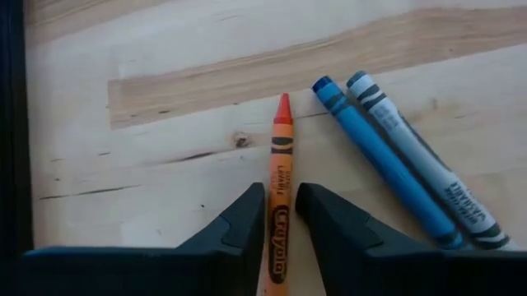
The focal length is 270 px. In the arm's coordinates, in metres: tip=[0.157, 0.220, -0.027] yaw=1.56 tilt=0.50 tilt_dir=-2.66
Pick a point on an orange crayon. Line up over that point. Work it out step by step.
Orange crayon: at (280, 201)
Where the gripper would land: (289, 196)
Gap right in the image ≈ 0.000 m
Gap up in the image ≈ 0.000 m
Image right, in the arm's axes = (cos(yaw), sin(yaw)) = (cos(1.56), sin(1.56)) = (0.011, 1.000)
Image up, in the arm's axes = (-sin(yaw), cos(yaw)) = (-1.000, 0.011)
Move = gap right × image right + gap up × image up = 0.000 × (0.011, 1.000) + 0.000 × (-1.000, 0.011) = (0.000, 0.000) m
Target = tip + move = (0.157, 0.220) + (0.000, 0.000) = (0.157, 0.220) m
Distance to move = √(0.000² + 0.000²) = 0.000 m
Lined up before moving (within 0.02 m)? 0.000 < 0.02, so yes
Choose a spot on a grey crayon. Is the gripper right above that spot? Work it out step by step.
Grey crayon: at (422, 160)
Where the gripper would land: (289, 196)
Gap right in the image ≈ 0.044 m
Gap up in the image ≈ 0.012 m
Image right, in the arm's axes = (cos(yaw), sin(yaw)) = (cos(1.56), sin(1.56)) = (0.011, 1.000)
Image up, in the arm's axes = (-sin(yaw), cos(yaw)) = (-1.000, 0.011)
Move = gap right × image right + gap up × image up = 0.044 × (0.011, 1.000) + 0.012 × (-1.000, 0.011) = (-0.012, 0.044) m
Target = tip + move = (0.157, 0.220) + (-0.012, 0.044) = (0.145, 0.264) m
Distance to move = √((-0.012)² + 0.044²) = 0.046 m
Lined up (within 0.02 m)? 0.046 ≥ 0.02, so no
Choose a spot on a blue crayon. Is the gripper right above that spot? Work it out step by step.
Blue crayon: at (381, 163)
Where the gripper would land: (289, 196)
Gap right in the image ≈ 0.032 m
Gap up in the image ≈ 0.012 m
Image right, in the arm's axes = (cos(yaw), sin(yaw)) = (cos(1.56), sin(1.56)) = (0.011, 1.000)
Image up, in the arm's axes = (-sin(yaw), cos(yaw)) = (-1.000, 0.011)
Move = gap right × image right + gap up × image up = 0.032 × (0.011, 1.000) + 0.012 × (-1.000, 0.011) = (-0.012, 0.032) m
Target = tip + move = (0.157, 0.220) + (-0.012, 0.032) = (0.145, 0.252) m
Distance to move = √((-0.012)² + 0.032²) = 0.034 m
Lined up (within 0.02 m)? 0.034 ≥ 0.02, so no
